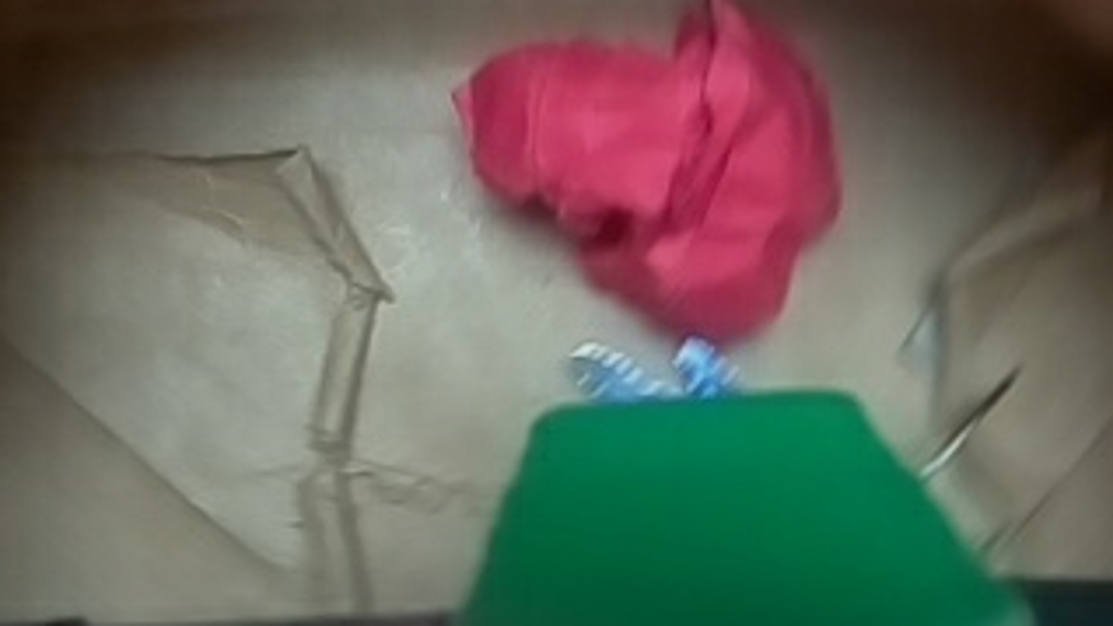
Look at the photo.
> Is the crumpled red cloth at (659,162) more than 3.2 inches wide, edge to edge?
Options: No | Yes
No
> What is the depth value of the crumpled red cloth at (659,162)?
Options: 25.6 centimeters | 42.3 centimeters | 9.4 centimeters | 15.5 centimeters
15.5 centimeters
